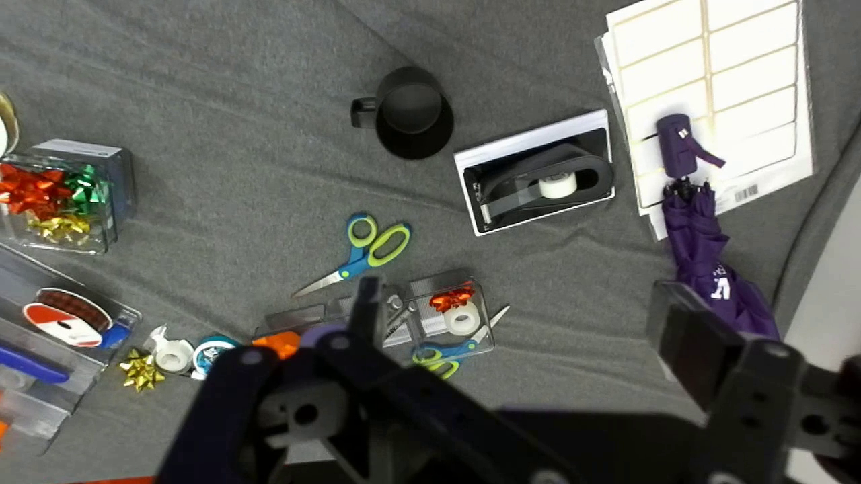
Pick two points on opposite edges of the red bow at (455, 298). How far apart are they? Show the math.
Physical size ≈ 6.1 cm
Endpoints: (431, 305), (472, 295)
Size in pixels = sqrt((472 - 431)^2 + (305 - 295)^2) = 42 px
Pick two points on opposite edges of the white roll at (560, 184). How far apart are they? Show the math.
Physical size ≈ 4.4 cm
Endpoints: (539, 190), (576, 181)
Size in pixels = sqrt((576 - 539)^2 + (190 - 181)^2) = 38 px
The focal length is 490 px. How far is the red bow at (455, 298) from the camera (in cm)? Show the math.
Distance from the camera = focal length * physical size / size in pixels = 490 * 6.1 / 42 = 71.2 cm
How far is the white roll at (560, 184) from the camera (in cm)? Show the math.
Distance from the camera = focal length * physical size / size in pixels = 490 * 4.4 / 38 = 56.7 cm
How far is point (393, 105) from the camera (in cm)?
57.7
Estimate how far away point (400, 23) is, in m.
0.553
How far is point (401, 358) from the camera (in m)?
0.810
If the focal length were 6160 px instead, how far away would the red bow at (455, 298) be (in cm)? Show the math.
Distance from the camera = focal length * physical size / size in pixels = 6160 * 6.1 / 42 = 894.7 cm
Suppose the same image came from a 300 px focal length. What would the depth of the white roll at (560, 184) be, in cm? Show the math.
Distance from the camera = focal length * physical size / size in pixels = 300 * 4.4 / 38 = 34.7 cm
